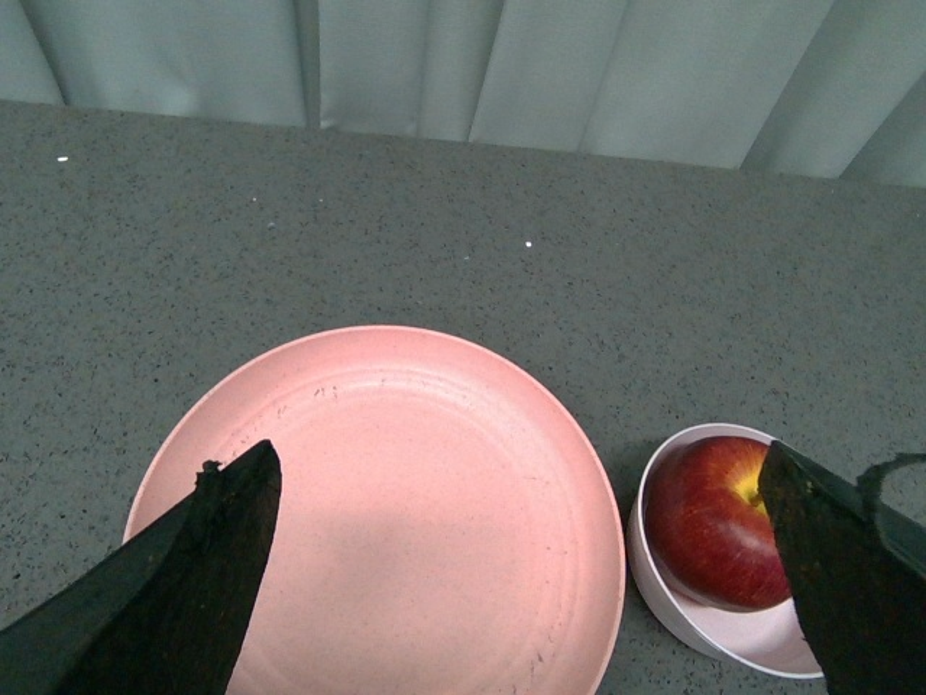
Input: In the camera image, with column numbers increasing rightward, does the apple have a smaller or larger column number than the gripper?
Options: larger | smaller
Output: larger
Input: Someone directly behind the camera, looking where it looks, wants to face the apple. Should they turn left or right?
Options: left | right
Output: right
